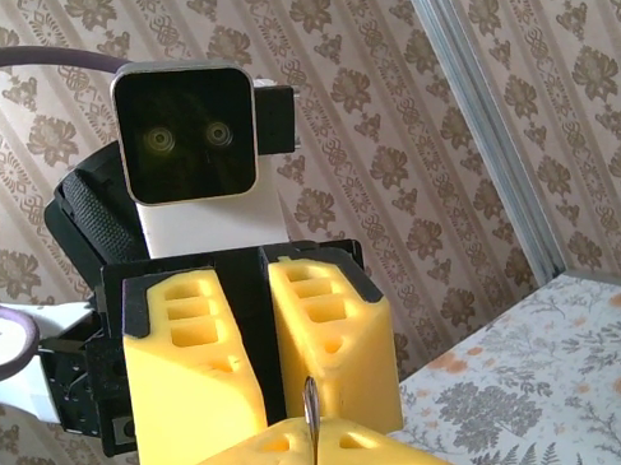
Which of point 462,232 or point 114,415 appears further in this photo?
point 462,232

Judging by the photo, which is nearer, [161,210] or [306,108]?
[161,210]

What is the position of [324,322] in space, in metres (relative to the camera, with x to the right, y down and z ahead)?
(0.003, 0.022, 0.119)

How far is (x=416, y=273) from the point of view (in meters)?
0.84

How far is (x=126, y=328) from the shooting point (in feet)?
0.38

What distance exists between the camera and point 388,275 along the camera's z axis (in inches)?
32.63

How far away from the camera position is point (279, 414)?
16.9cm

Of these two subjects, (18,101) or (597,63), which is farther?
(18,101)

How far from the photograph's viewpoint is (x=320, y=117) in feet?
2.58

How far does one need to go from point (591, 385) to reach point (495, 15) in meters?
0.52

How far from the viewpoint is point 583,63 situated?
0.63 meters

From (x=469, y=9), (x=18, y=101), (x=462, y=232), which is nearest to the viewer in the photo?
(x=18, y=101)

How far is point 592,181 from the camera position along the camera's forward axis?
71.9cm

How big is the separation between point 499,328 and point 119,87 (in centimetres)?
73.1

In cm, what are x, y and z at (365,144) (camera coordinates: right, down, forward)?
(8.8, -14.0, 80.7)

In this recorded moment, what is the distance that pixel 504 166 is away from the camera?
2.762 ft

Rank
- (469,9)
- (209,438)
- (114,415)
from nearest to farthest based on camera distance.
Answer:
(209,438)
(114,415)
(469,9)

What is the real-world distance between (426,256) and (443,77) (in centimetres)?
29.9

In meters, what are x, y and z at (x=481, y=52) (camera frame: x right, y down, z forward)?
(0.268, -0.282, 0.790)

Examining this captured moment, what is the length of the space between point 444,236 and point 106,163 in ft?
2.30

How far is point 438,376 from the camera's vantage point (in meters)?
0.72

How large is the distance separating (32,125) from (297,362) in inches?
27.87

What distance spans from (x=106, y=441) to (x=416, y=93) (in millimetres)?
760
